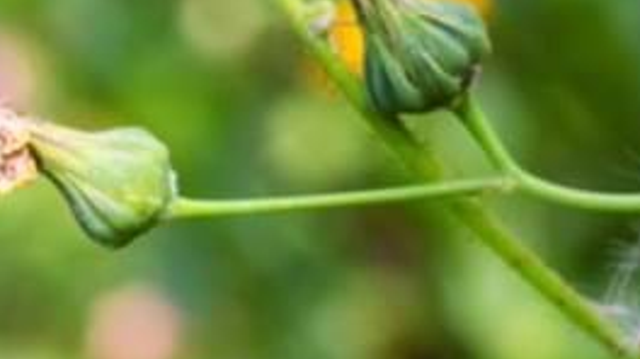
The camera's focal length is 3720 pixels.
### Please give distance of the thin yellow-green stem located at (333, 200) from the flower bud located at (78, 171).
2.3 cm

### how long the thin yellow-green stem located at (333, 200) is?
3.0 cm

